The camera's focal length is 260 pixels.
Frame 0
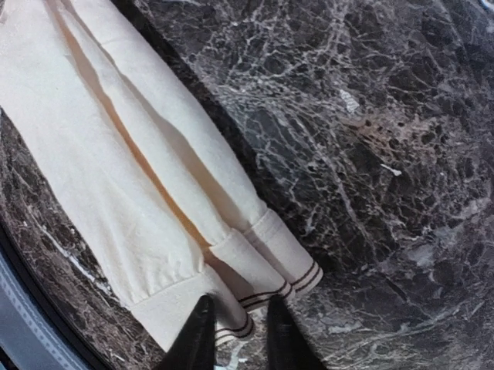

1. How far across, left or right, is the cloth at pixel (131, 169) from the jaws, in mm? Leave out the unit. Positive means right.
-42
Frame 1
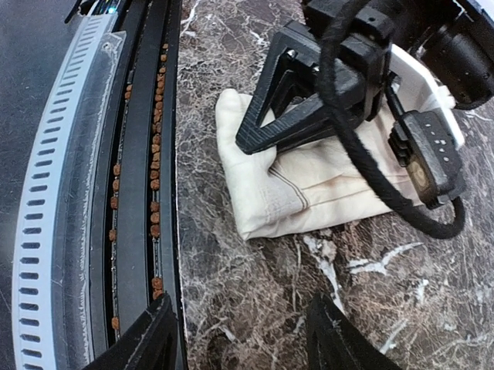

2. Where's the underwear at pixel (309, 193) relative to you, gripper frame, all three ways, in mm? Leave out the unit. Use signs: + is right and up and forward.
43, 12, 84
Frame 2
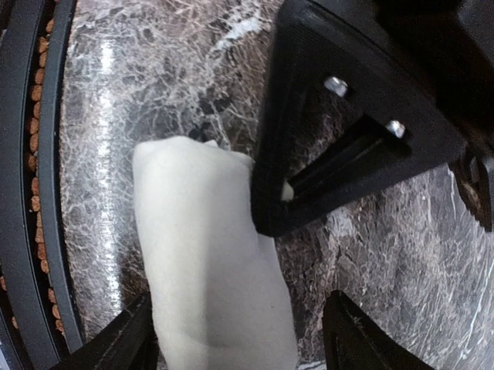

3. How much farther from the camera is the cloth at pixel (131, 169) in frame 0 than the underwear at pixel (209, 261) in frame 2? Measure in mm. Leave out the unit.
20
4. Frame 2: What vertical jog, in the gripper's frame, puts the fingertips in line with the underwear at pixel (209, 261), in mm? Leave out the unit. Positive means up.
35
